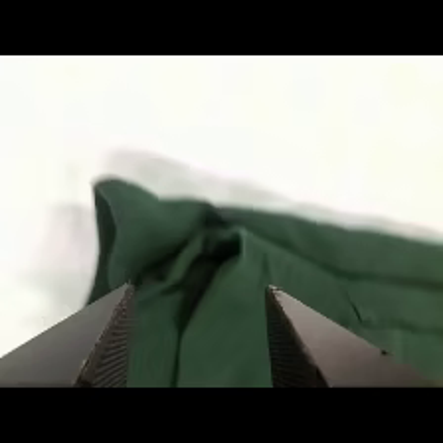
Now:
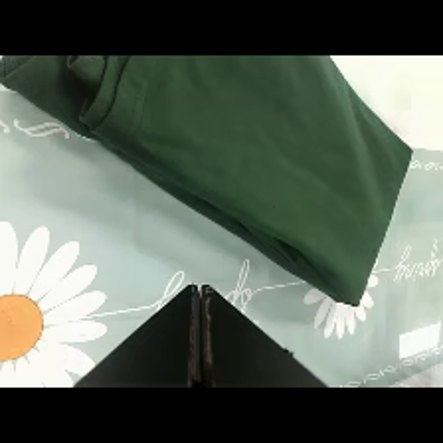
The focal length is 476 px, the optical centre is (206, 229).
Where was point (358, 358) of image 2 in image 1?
out of view
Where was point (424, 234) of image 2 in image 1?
out of view
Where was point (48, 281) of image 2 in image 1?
out of view
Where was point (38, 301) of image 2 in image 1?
out of view
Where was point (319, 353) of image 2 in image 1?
out of view
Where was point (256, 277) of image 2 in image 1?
out of view
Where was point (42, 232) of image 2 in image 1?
out of view
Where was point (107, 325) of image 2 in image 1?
out of view
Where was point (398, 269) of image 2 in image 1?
out of view
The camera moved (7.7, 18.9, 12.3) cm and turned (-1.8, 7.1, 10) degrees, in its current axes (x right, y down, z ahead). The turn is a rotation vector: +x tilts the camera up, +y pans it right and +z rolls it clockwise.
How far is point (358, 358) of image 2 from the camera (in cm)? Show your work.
Match in image 1: out of view, so can't triangulate
Depth ~ 48.2 cm
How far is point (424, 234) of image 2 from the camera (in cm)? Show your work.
Match in image 1: out of view, so can't triangulate
Depth ~ 54.6 cm
